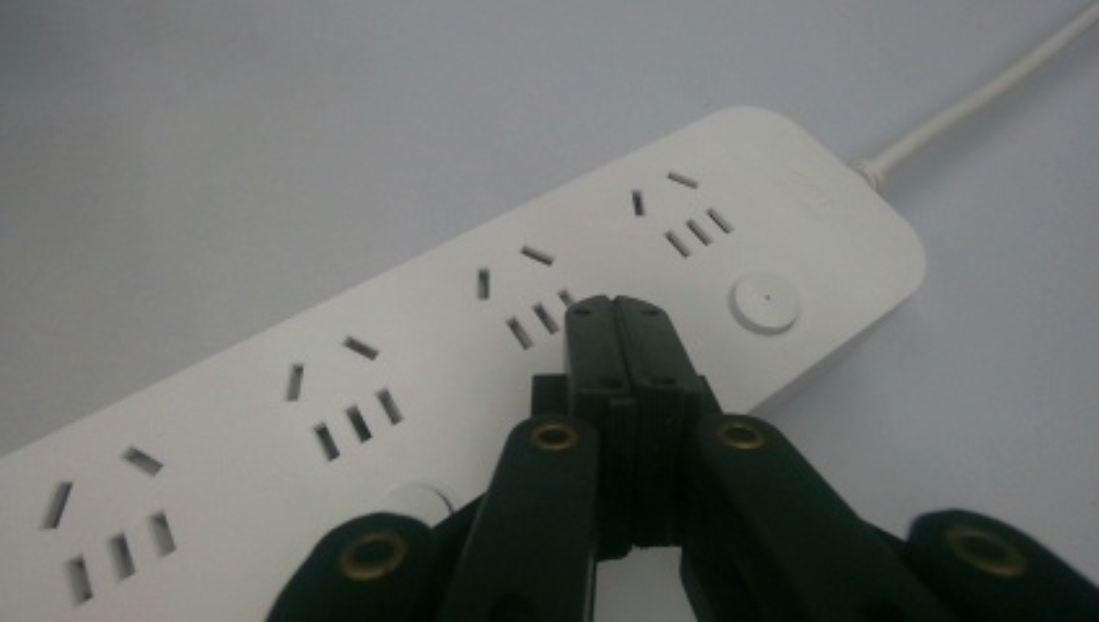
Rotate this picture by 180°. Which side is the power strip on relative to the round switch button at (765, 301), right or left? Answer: right
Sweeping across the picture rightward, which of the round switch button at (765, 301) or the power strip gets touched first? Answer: the power strip
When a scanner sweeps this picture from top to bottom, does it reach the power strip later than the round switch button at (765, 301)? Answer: yes
